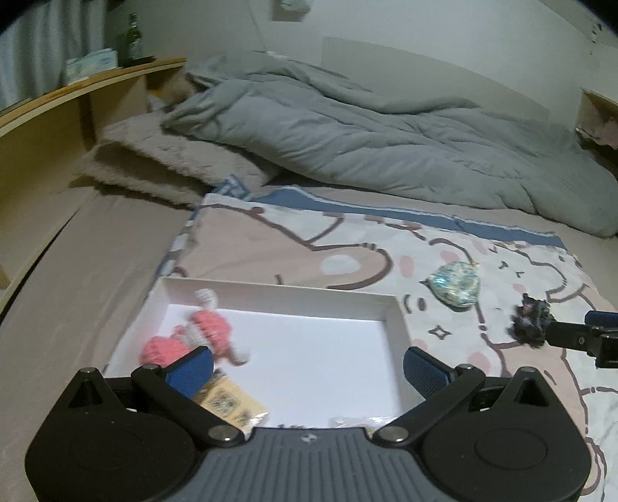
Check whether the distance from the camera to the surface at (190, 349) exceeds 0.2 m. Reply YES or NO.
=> YES
